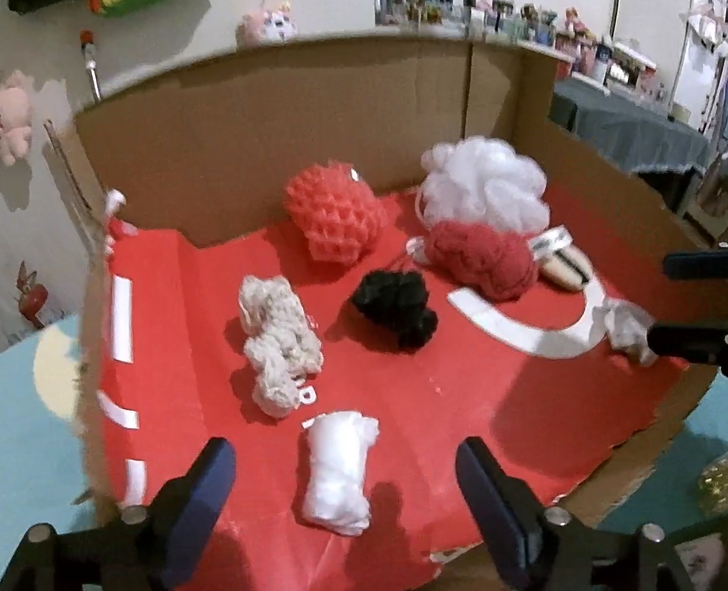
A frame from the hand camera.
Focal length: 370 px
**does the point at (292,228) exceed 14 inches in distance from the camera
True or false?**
false

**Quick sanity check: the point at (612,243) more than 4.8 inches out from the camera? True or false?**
true

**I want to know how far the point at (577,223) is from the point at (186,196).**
11.9 inches

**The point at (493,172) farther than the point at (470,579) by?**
5.3 inches

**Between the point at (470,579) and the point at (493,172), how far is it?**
9.1 inches

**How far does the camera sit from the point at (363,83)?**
8.8 inches

